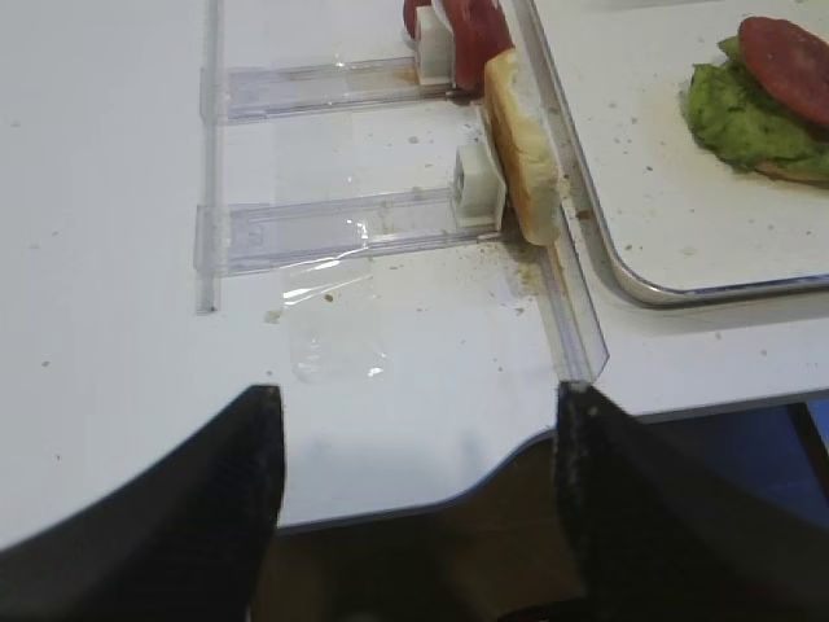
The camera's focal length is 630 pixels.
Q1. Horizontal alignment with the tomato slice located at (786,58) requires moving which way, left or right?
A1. right

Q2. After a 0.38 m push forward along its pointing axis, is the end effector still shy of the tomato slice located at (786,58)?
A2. no

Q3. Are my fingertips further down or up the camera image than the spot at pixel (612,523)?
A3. up

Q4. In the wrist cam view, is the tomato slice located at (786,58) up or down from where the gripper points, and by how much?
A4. 0.056 m up

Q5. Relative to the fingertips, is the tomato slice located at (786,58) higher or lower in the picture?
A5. higher

